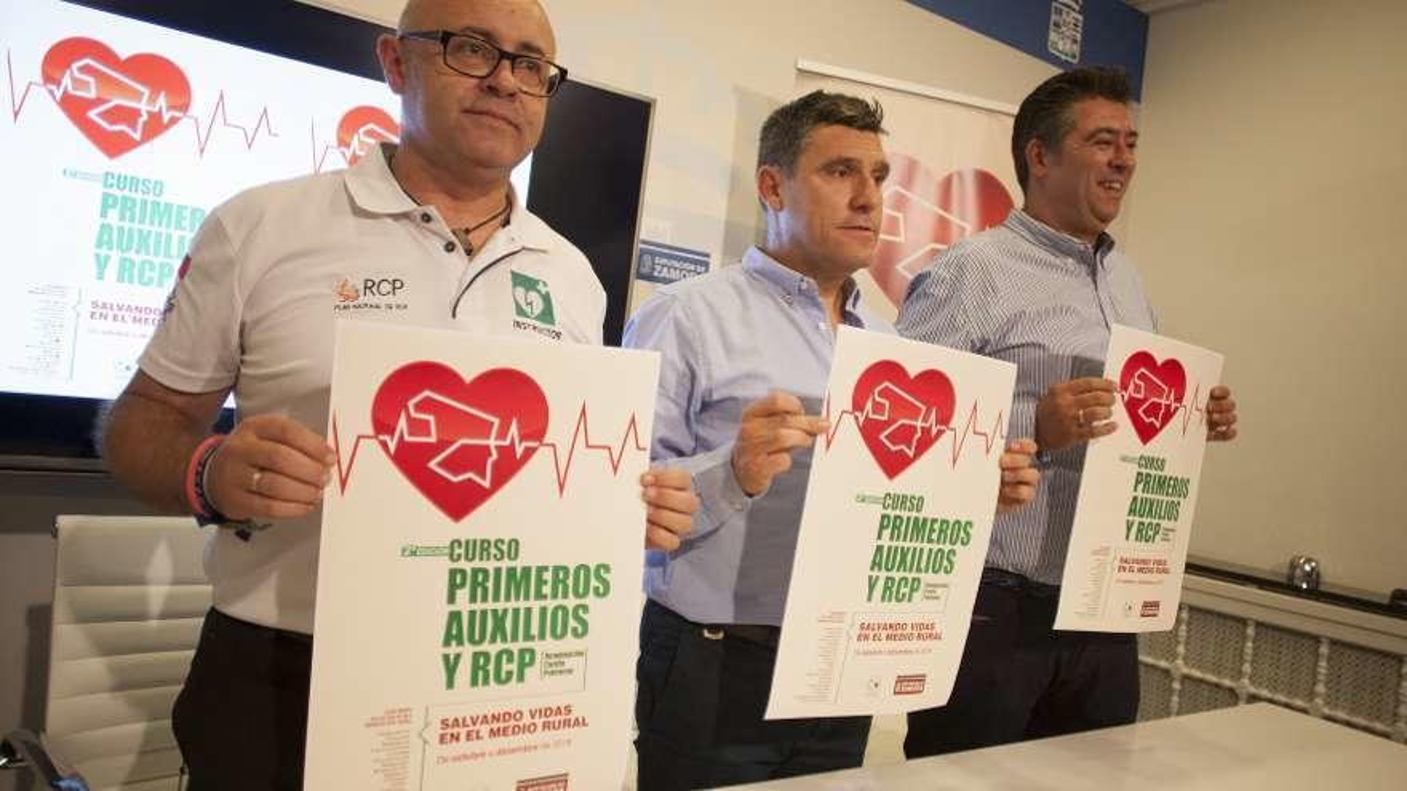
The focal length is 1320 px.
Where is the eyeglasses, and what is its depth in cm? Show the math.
Pixel: (491, 58)
Edges: (398, 34), (562, 82)
Apparent span = sqrt((562 - 398)^2 + (82 - 34)^2) = 171 px
Actual span ≈ 16.1 cm
Distance = focal length * actual span / apparent span = 1320 * 16.1 / 171 = 124.3 cm
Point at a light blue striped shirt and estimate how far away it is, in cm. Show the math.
Pixel: (704, 421)
Edges: (720, 622), (752, 248)
Apparent span = sqrt((752 - 720)^2 + (622 - 248)^2) = 375 px
Actual span ≈ 42.6 cm
Distance = focal length * actual span / apparent span = 1320 * 42.6 / 375 = 150.0 cm
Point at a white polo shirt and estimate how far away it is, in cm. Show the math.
Pixel: (326, 280)
Edges: (207, 553), (518, 203)
Apparent span = sqrt((518 - 207)^2 + (553 - 203)^2) = 468 px
Actual span ≈ 42.7 cm
Distance = focal length * actual span / apparent span = 1320 * 42.7 / 468 = 120.4 cm
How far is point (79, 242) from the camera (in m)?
1.860
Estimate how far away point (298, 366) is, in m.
1.183
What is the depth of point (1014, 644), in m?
1.585
